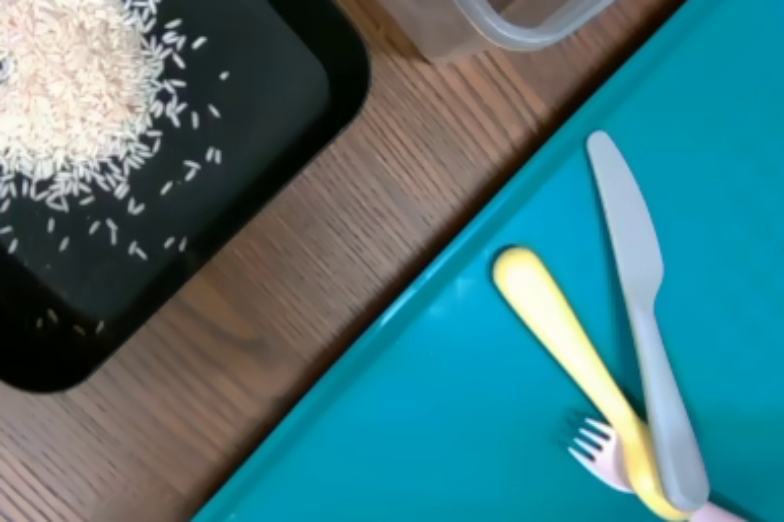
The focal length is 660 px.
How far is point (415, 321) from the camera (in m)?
0.299
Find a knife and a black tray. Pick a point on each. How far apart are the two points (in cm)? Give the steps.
Knife: pixel (683, 474), depth ≈ 31.2 cm
Black tray: pixel (285, 45), depth ≈ 27.1 cm
Gap in the image plane ≈ 26.4 cm
Depth gap = 31.2 − 27.1 = 4.1 cm
Distance = √(gap in the image plane² + depth gap²) = √(26.4² + 4.1²) = 26.7 cm
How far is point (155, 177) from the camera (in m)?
0.275
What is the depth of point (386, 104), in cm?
28.1
